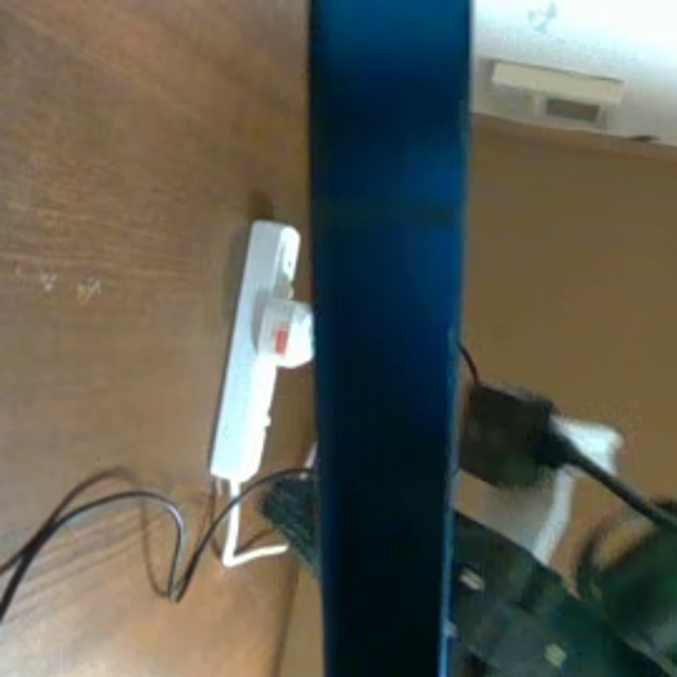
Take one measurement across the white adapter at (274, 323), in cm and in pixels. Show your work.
True span ≈ 20.9 cm
Opposite edges: (247, 479), (292, 227)
Span in pixels = √((292 - 247)² + (479 - 227)²) = 256 px
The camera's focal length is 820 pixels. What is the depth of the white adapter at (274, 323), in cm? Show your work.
Depth = focal length · true span / span in pixels = 820 · 20.9 / 256 = 66.9 cm
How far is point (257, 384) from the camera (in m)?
0.647
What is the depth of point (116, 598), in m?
0.536
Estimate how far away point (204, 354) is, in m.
0.590
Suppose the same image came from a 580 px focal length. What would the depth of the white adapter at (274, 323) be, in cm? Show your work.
Depth = focal length · true span / span in pixels = 580 · 20.9 / 256 = 47.4 cm
